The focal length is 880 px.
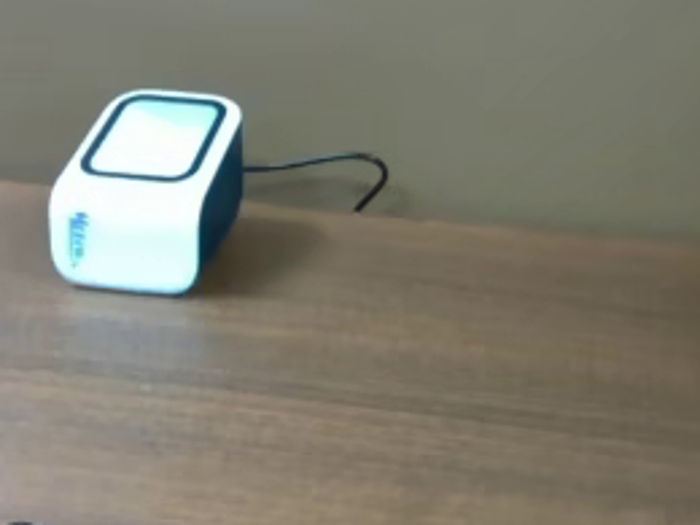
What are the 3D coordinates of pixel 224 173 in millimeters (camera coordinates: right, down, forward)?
(-73, -54, 545)

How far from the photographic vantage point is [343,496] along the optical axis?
37.5 cm

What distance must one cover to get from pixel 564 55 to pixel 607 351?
213 mm

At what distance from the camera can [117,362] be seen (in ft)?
1.543

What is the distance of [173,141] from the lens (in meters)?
0.549

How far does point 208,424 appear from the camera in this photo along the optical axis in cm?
42.2

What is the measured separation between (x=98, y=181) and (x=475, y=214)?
0.851ft

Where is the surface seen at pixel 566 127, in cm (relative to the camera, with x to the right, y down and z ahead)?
(15.1, -9.3, 59.0)

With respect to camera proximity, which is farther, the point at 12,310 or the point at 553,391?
the point at 12,310

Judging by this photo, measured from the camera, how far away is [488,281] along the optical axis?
544mm

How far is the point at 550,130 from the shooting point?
59.4cm

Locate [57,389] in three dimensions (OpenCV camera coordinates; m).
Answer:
(-0.139, 0.061, 0.449)

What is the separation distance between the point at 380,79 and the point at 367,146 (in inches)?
1.99

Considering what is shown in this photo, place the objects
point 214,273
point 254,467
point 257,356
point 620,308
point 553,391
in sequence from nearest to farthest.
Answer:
point 254,467 < point 553,391 < point 257,356 < point 620,308 < point 214,273

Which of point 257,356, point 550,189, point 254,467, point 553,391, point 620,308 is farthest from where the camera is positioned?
point 550,189

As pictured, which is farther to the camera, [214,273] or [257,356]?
[214,273]

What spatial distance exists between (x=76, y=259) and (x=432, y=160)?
0.245m

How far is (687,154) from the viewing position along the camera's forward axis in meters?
0.579

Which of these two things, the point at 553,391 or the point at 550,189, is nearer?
the point at 553,391

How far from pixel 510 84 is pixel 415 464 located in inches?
11.79

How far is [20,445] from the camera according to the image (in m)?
0.412

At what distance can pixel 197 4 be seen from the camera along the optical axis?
0.613 meters

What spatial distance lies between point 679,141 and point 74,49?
1.416 ft
